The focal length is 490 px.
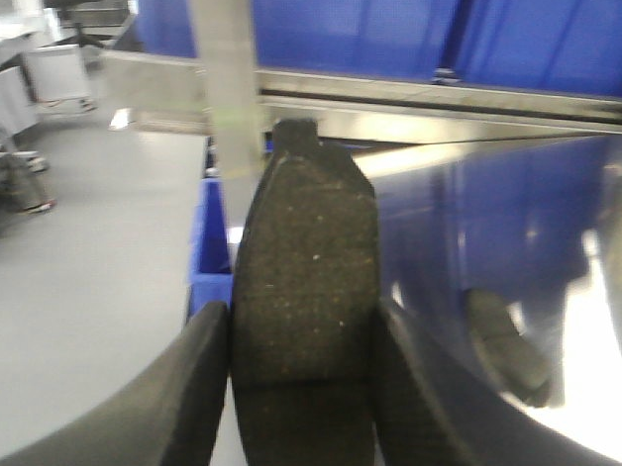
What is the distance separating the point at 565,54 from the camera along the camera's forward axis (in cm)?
71.2

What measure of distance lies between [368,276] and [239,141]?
0.542 meters

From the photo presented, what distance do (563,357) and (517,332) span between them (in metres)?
0.036

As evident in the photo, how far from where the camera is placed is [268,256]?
0.110m

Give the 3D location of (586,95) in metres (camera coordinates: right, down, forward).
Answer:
(0.400, -0.201, 0.715)

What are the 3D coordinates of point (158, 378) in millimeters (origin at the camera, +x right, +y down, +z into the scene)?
(-26, 25, 84)

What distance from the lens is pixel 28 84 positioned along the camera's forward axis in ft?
7.999

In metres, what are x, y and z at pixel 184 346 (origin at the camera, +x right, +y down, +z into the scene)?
(-0.024, 0.022, 0.096)

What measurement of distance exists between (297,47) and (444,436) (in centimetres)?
70.8

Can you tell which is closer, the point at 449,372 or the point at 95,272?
the point at 449,372

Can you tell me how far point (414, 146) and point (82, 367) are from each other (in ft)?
3.511

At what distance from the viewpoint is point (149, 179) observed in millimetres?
2018

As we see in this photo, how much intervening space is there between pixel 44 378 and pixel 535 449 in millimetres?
1429

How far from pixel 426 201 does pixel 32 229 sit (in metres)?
1.656

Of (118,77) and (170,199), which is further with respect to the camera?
(170,199)

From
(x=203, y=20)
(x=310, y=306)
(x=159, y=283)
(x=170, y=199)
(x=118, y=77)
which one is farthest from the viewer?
(x=170, y=199)

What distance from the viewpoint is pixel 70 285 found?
1.532 meters

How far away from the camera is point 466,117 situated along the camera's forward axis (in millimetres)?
666

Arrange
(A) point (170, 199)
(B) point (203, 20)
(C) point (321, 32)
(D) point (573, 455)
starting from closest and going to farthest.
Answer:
(D) point (573, 455), (B) point (203, 20), (C) point (321, 32), (A) point (170, 199)

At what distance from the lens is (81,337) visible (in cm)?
136.6

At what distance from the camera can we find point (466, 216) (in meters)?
0.532

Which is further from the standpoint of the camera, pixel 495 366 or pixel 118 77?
pixel 118 77

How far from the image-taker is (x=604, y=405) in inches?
13.75
